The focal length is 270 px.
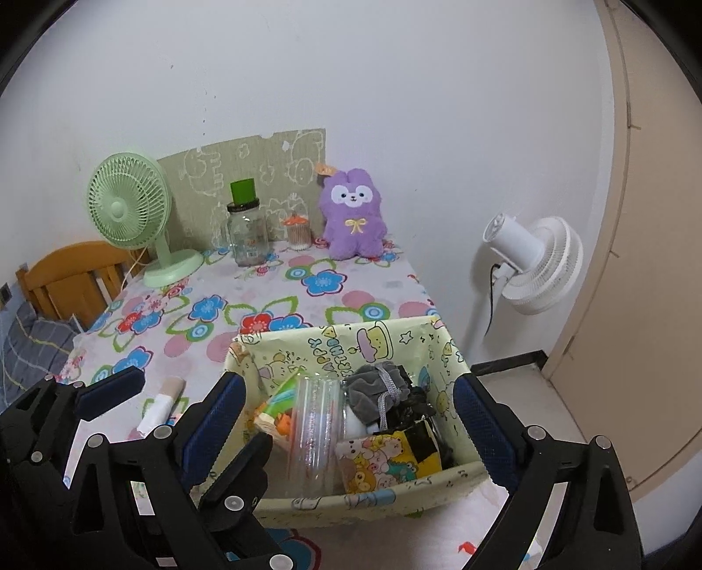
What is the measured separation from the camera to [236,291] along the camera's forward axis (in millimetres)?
479

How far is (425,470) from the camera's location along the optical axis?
164 mm

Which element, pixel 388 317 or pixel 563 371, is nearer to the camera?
pixel 388 317

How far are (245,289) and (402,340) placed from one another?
34.5 cm

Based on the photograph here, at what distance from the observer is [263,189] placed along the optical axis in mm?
604

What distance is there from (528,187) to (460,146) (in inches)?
10.94

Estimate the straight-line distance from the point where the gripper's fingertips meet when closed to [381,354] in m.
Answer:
0.13

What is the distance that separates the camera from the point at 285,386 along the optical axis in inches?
8.71

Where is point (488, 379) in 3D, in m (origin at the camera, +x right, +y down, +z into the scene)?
(0.673, 0.377, 1.139)

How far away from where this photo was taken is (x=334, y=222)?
0.55 m

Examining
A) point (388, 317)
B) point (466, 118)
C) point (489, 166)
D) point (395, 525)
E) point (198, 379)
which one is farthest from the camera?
point (489, 166)

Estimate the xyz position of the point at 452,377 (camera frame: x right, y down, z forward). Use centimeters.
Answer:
(8.4, 6.3, 20.2)

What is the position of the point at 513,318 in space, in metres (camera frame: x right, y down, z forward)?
(0.675, 0.071, 0.958)

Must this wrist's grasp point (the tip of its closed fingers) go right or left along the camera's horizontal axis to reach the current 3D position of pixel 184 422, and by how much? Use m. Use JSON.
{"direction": "left", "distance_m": 0.057}

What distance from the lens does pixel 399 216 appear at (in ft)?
2.23

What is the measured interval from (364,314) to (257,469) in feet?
1.08

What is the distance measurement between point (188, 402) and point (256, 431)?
128 millimetres

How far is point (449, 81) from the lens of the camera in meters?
0.47

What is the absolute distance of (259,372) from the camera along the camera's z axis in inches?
9.78

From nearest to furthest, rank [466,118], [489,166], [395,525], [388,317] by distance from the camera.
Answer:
[395,525]
[388,317]
[466,118]
[489,166]

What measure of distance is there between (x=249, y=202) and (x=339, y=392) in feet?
1.45

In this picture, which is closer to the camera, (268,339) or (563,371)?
(268,339)

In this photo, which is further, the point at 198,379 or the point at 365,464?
the point at 198,379

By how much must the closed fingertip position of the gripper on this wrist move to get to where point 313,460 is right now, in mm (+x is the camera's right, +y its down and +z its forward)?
(-27, 80, 43)

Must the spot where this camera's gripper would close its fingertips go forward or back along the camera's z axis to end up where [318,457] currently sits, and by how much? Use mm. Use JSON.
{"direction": "forward", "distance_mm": 44}

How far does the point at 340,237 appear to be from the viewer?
0.55 metres

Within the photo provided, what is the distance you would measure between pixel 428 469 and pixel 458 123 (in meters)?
0.73
